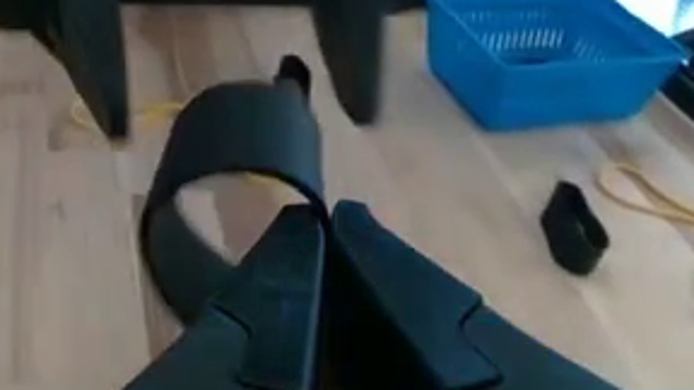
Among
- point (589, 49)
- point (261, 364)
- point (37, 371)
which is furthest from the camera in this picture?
point (589, 49)

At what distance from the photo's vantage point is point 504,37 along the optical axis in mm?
604

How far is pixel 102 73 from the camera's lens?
0.136m

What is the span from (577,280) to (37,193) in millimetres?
287

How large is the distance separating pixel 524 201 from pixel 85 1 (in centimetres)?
37.1

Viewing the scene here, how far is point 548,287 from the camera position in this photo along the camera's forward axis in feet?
1.396

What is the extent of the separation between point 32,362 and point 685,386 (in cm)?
29.4

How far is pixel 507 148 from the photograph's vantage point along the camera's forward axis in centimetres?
51.8

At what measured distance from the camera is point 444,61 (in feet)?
1.818

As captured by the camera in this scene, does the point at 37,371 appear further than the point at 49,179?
No

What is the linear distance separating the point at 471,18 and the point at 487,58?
0.091 m

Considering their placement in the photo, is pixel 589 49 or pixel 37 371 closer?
pixel 37 371

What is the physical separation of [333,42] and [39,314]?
9.22 inches

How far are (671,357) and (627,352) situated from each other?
0.021 m

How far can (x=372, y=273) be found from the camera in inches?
3.24

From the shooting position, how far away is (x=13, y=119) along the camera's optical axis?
440 mm

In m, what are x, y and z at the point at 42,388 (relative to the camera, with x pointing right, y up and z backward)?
(-0.124, -0.079, -0.315)

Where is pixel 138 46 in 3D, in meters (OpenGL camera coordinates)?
(-0.145, 0.103, -0.526)

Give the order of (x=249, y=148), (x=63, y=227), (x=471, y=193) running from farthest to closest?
(x=471, y=193)
(x=63, y=227)
(x=249, y=148)

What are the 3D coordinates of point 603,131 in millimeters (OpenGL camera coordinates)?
(173, 45, -556)

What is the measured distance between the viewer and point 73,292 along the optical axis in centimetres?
35.5

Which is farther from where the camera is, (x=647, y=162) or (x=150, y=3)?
(x=150, y=3)

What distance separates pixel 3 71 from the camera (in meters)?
0.476
